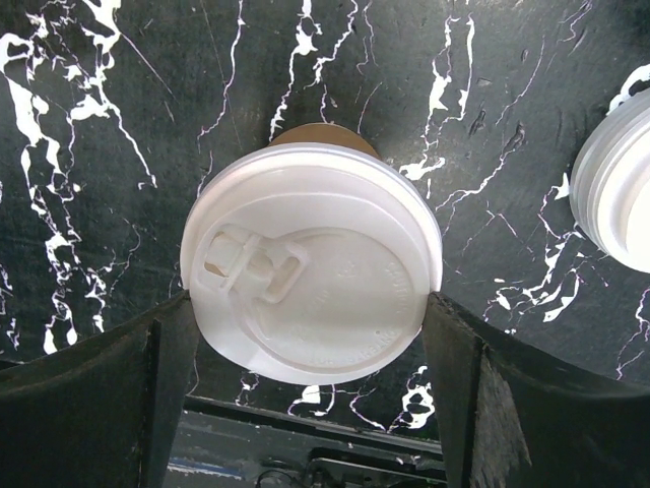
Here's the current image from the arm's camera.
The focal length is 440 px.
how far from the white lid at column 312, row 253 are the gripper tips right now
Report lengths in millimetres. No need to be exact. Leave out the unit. 23
